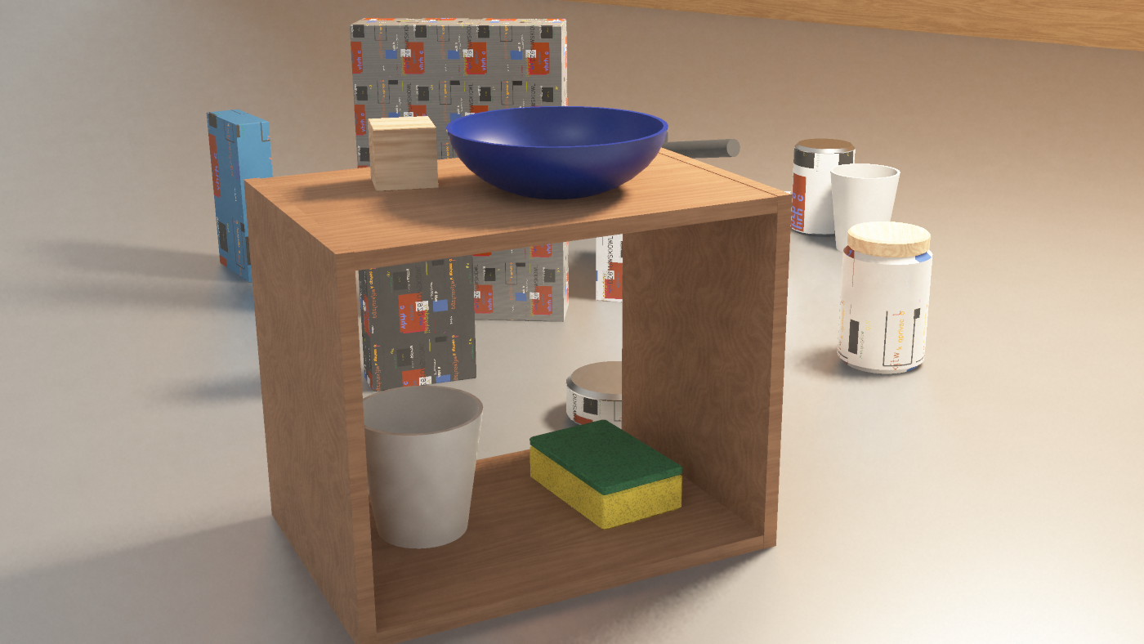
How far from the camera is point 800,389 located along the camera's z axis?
123.2 cm

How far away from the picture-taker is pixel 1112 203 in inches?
73.68

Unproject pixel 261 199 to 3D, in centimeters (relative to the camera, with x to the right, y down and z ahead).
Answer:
(-19.9, -7.8, 88.9)

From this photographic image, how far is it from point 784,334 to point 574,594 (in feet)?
0.709

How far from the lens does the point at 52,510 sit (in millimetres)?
1014

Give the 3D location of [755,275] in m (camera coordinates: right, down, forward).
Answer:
(0.120, -0.030, 0.909)

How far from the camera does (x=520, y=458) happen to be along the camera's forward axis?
1069 millimetres

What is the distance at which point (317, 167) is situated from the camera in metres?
2.118

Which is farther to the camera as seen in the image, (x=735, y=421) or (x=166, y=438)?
(x=166, y=438)

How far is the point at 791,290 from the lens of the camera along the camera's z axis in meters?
1.509

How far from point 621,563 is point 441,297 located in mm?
393

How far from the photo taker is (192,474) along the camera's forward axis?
1.071 m

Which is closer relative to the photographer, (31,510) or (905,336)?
(31,510)

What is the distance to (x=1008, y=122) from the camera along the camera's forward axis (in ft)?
7.950

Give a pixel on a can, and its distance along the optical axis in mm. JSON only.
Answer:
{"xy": [816, 184], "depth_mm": 1693}

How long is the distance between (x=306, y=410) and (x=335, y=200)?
0.132 metres

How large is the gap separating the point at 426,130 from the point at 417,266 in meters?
0.336

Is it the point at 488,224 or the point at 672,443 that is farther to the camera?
the point at 672,443
